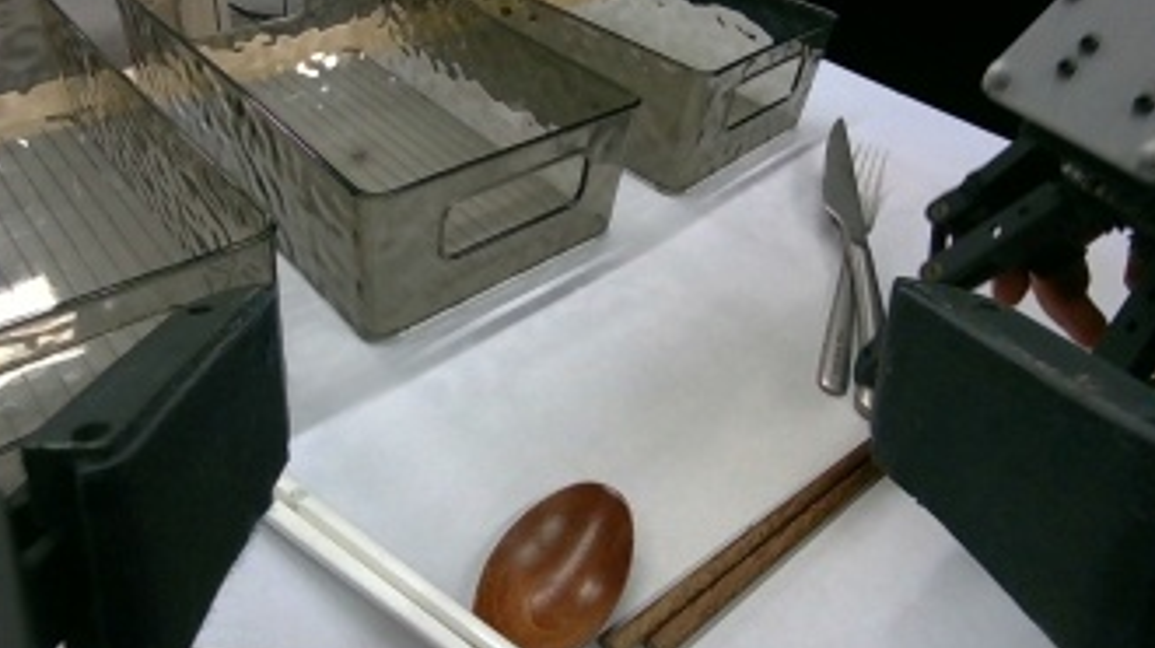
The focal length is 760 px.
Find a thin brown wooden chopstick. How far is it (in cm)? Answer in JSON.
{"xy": [621, 642], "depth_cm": 23.2}
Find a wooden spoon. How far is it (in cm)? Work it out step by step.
Location: (554, 572)
Edge pixels: (510, 640), (614, 495)
Size in the image = √((614 − 510)² + (640 − 495)²) = 178 px
Actual size ≈ 5.7 cm
Depth = focal length × actual size / size in the image = 760 × 5.7 / 178 = 24.3 cm
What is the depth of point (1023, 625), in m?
0.253
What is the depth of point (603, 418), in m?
0.303
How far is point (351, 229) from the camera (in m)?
0.286
